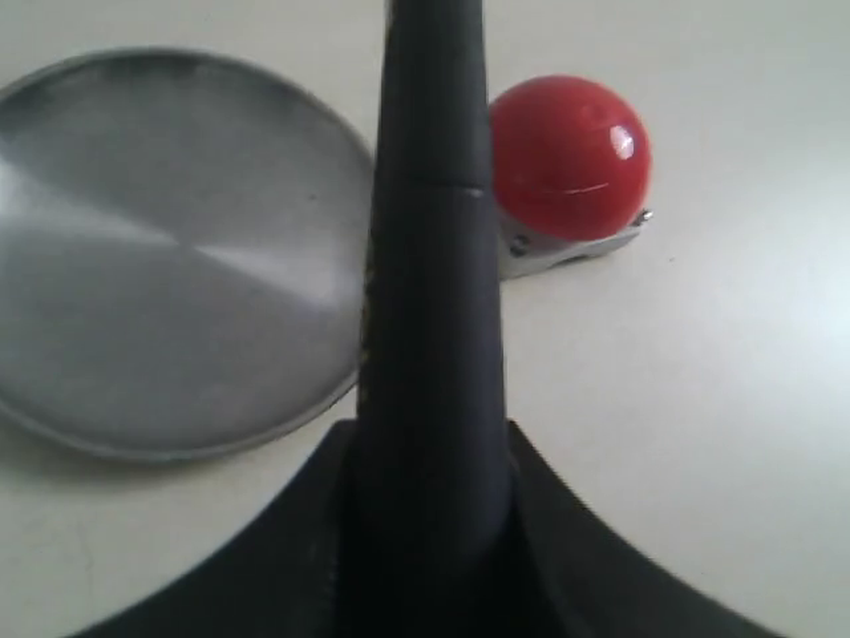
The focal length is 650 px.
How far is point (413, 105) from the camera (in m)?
0.109
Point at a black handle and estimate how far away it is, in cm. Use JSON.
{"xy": [433, 266], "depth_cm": 9.7}
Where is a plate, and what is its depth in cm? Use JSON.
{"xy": [160, 254], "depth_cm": 30.2}
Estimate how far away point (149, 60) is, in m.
0.326
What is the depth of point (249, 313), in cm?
30.2
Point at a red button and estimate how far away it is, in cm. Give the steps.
Pixel: (567, 152)
Endpoints: (566, 76), (579, 258)
Span in pixels = sqrt((579 - 566)^2 + (258 - 76)^2) = 182 px
True span ≈ 9.1 cm
Distance = focal length * true span / span in pixels = 650 * 9.1 / 182 = 32.5 cm
